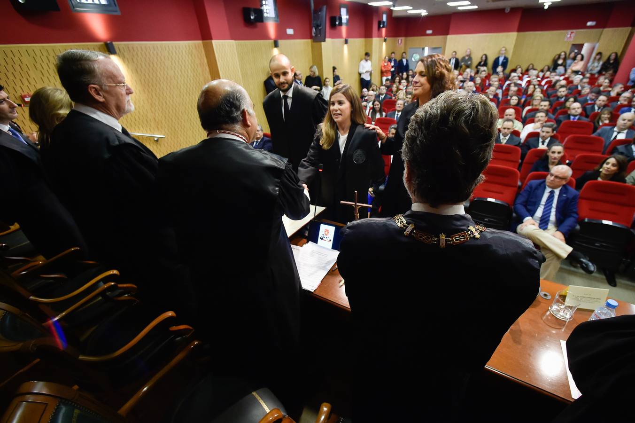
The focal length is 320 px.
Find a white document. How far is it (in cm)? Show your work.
Position in the image: (568, 373)
Endpoints: (561, 339), (576, 399)
Apparent span = sqrt((576 - 561)^2 + (399 - 339)^2) = 62 px
True span ≈ 18.3 cm
Distance from the camera = focal length * true span / apparent span = 320 * 18.3 / 62 = 94.5 cm
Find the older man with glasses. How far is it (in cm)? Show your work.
Position in the image: (108, 173)
Endpoints: (70, 51), (146, 291)
Apparent span = sqrt((146 - 70)^2 + (291 - 51)^2) = 252 px
True span ≈ 112.3 cm
Distance from the camera = focal length * true span / apparent span = 320 * 112.3 / 252 = 142.6 cm
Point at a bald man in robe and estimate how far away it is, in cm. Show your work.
Position in the image: (236, 234)
Endpoints: (212, 82), (256, 374)
Apparent span = sqrt((256 - 212)^2 + (374 - 82)^2) = 295 px
True span ≈ 107.1 cm
Distance from the camera = focal length * true span / apparent span = 320 * 107.1 / 295 = 116.2 cm
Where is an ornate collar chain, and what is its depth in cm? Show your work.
Position in the image: (441, 236)
Endpoints: (397, 225), (479, 238)
Apparent span = sqrt((479 - 397)^2 + (238 - 225)^2) = 83 px
True span ≈ 18.8 cm
Distance from the camera = focal length * true span / apparent span = 320 * 18.8 / 83 = 72.5 cm
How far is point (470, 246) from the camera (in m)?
0.704
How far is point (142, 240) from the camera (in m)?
1.496
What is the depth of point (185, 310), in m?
1.615
